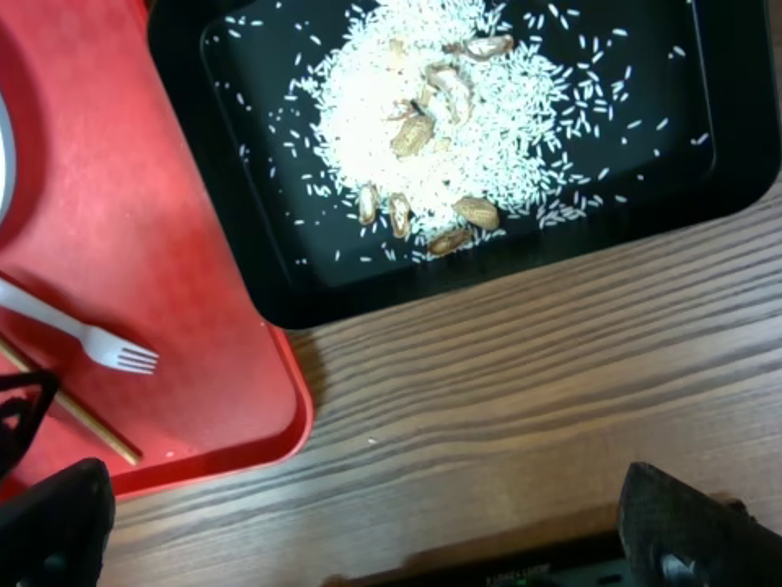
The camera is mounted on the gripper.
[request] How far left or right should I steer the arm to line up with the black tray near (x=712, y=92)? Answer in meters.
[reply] 0.173 meters to the right
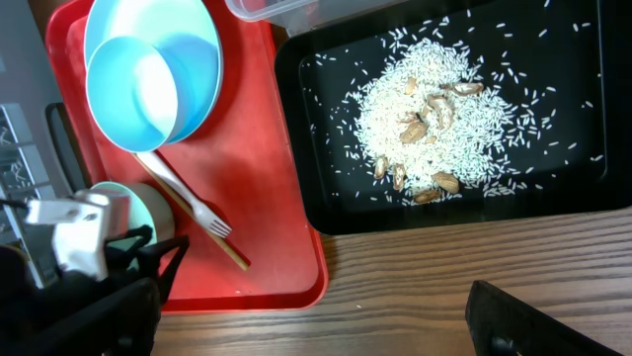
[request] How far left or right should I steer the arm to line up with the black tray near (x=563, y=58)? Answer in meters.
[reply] 0.201 meters to the right
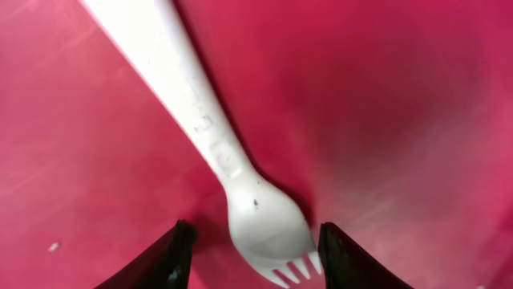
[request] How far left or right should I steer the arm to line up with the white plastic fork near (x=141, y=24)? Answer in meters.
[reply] 0.029 meters to the left
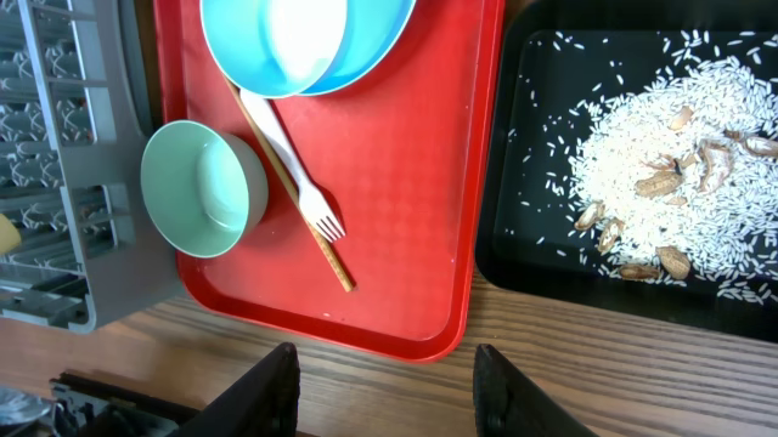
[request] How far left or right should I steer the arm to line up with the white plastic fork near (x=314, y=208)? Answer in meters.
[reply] 0.064 meters to the left
